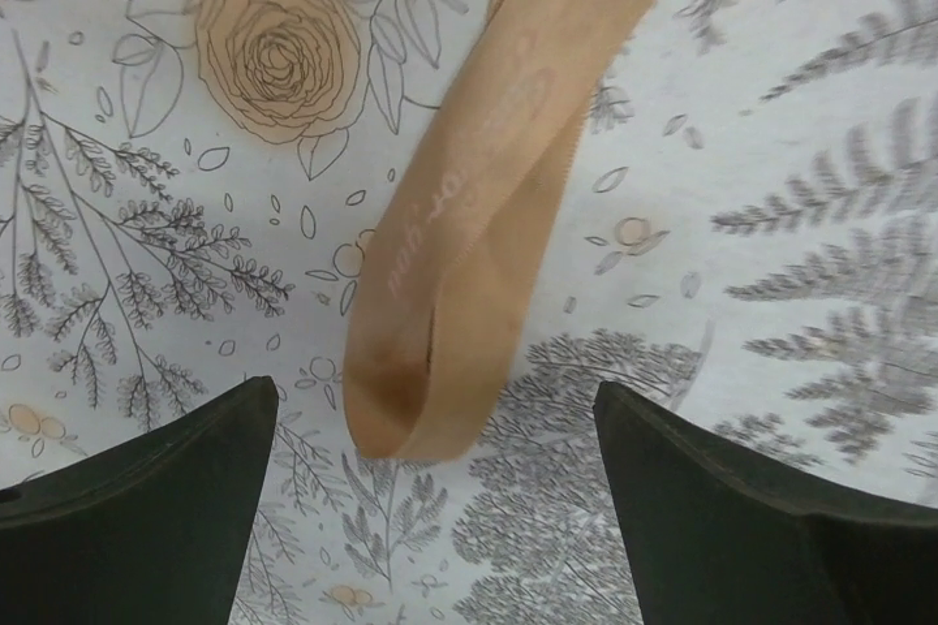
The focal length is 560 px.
end effector lateral offset to the paper at pixel (764, 285):
Right 82mm
range to the tan ribbon:
135mm
the tan ribbon L-R distance from jaws:
Right 5mm
the paper at pixel (764, 285) ahead of fingertips along the tool axis:
14mm
